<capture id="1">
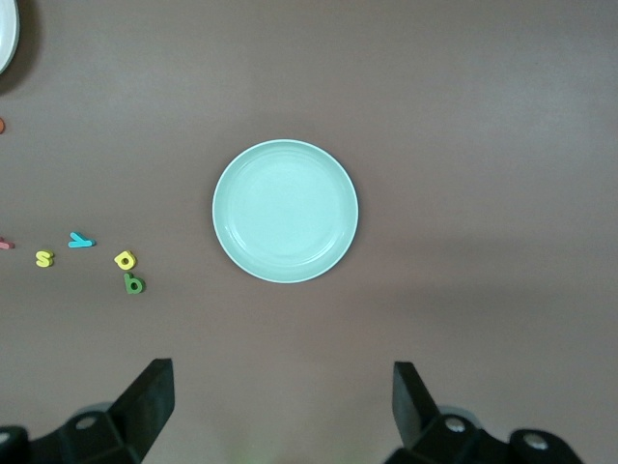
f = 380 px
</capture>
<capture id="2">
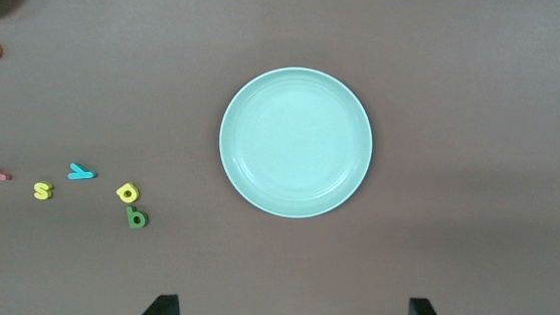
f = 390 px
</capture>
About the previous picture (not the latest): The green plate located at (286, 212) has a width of 20.0 centimetres.
